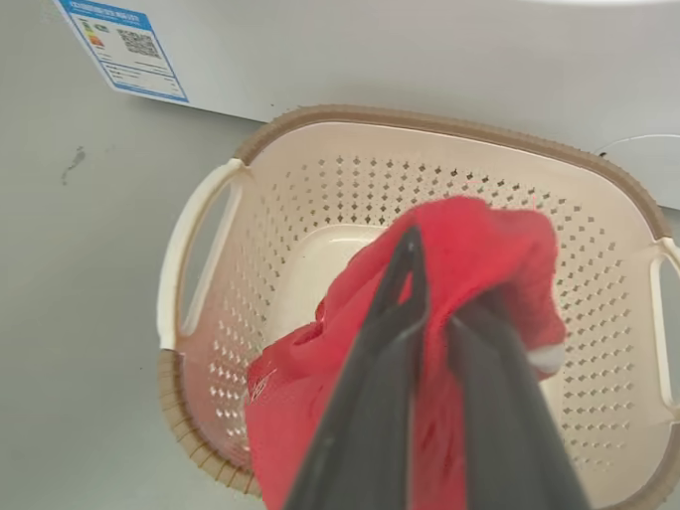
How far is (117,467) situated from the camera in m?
0.429

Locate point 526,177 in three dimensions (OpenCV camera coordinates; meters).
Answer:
(0.143, -0.060, 0.360)

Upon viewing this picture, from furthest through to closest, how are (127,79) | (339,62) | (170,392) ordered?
1. (127,79)
2. (339,62)
3. (170,392)

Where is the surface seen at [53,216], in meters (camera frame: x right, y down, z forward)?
(-0.253, -0.037, 0.498)

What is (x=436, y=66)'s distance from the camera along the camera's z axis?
34.7 centimetres

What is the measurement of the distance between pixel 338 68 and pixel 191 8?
0.110m

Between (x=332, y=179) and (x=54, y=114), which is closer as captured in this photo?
(x=332, y=179)

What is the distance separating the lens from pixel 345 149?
37.5 centimetres

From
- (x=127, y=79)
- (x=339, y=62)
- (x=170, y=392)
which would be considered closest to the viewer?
(x=170, y=392)

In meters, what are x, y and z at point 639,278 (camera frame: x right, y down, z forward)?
(0.213, 0.019, 0.319)

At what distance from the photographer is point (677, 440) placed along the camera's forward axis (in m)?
0.250

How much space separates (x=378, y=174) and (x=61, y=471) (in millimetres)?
330

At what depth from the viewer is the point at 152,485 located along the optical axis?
0.423 metres

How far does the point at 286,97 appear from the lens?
438 mm

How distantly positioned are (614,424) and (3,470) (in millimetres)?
451

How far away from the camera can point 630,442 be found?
281mm

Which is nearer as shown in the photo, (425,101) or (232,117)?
(425,101)

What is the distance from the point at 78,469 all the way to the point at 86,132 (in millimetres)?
301

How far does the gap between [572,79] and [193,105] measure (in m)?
0.349

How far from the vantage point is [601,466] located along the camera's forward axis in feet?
0.928

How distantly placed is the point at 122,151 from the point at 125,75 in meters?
0.077

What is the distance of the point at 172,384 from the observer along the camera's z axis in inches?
11.16

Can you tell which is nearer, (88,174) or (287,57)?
(287,57)
